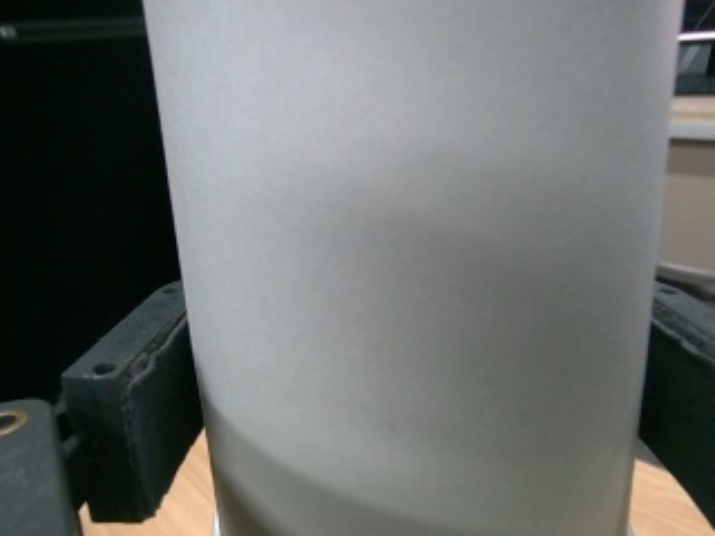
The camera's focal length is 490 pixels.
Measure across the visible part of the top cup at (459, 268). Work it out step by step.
True size ~ 6.5 cm
Edges: (182, 268), (653, 268)
Size in the image = 653 - 182 = 471 px
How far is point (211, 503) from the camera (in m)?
0.452
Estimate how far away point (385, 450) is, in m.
0.061
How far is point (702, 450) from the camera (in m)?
0.071
